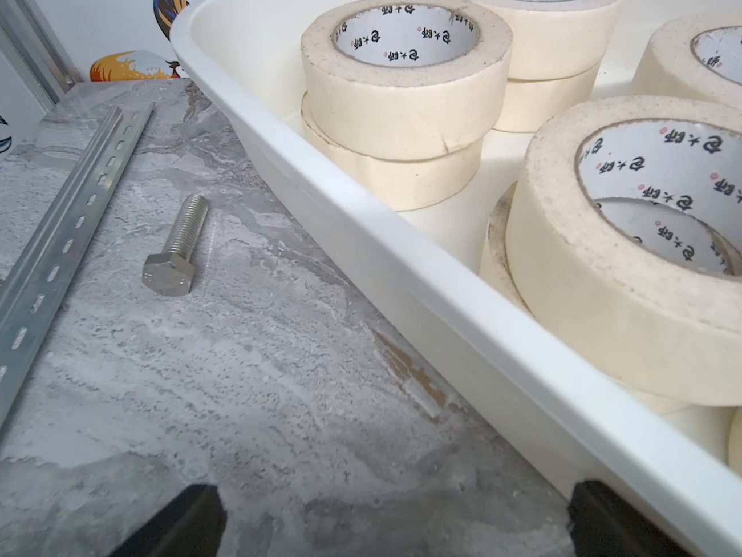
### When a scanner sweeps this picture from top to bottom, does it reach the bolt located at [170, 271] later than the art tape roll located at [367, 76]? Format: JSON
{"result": "yes"}

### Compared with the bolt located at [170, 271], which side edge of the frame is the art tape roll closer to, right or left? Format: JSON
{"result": "right"}

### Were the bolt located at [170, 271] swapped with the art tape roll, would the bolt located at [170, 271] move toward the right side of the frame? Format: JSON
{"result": "yes"}

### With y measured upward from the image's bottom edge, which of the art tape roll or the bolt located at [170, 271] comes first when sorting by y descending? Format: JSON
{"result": "the art tape roll"}

